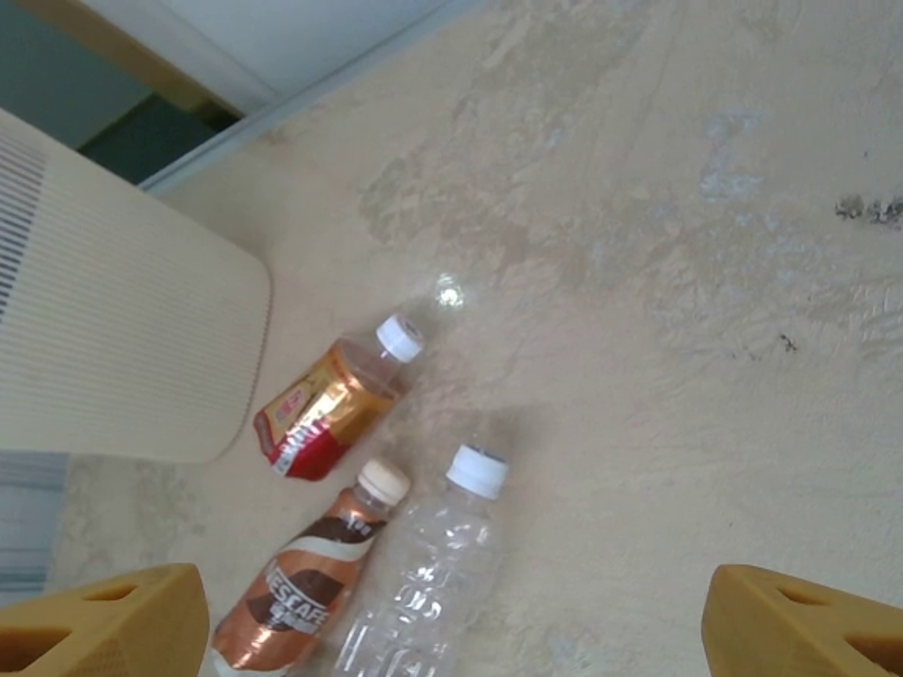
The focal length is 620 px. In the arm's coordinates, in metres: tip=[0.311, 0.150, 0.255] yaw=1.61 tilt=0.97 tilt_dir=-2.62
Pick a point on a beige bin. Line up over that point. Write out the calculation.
Beige bin: at (96, 329)
Where the gripper would land: (759, 595)
Gap right in the picture ~ -0.361 m
Gap up in the picture ~ 0.170 m
Picture right, in the arm's axes = (cos(yaw), sin(yaw)) = (cos(1.61), sin(1.61)) = (-0.039, 0.999)
Picture up, in the arm's axes = (-sin(yaw), cos(yaw)) = (-0.999, -0.039)
Move = gap right * picture right + gap up * picture up = -0.361 * (-0.039, 0.999) + 0.170 * (-0.999, -0.039) = (-0.156, -0.367) m
Target = tip + move = (0.311, 0.150) + (-0.156, -0.367) = (0.155, -0.217) m
Distance to move = sqrt((-0.156)**2 + (-0.367)**2) = 0.399 m
Lined up before moving (within 0.02 m)? 0.399 >= 0.02, so no
